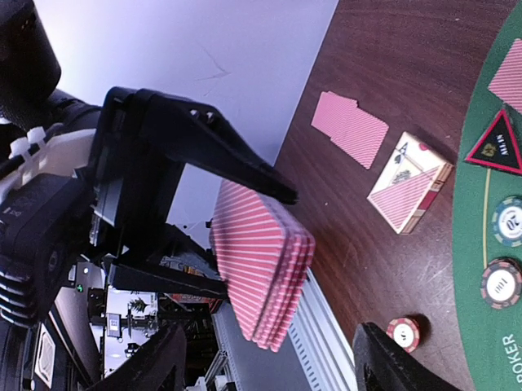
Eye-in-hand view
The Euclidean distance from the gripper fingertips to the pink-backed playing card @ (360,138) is 0.32 meters.
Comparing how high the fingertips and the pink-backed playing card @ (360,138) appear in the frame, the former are lower.
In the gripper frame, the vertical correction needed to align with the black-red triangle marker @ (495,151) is 0.05 meters up.
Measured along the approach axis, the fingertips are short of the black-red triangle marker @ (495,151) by 0.12 meters.
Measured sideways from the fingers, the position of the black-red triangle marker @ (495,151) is 0.20 meters right.
